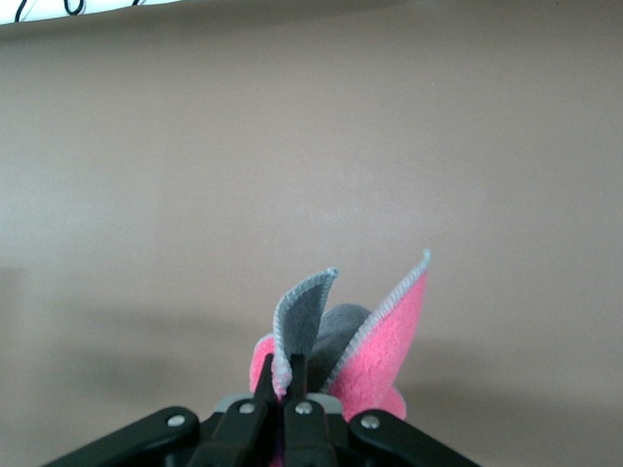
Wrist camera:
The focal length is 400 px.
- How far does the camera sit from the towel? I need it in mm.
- 163 millimeters
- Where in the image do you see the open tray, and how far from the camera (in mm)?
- not in view
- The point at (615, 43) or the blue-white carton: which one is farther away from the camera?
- can't see any blue-white carton
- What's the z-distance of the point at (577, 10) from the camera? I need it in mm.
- 472 millimeters
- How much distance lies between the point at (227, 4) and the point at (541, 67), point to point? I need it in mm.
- 449 millimeters
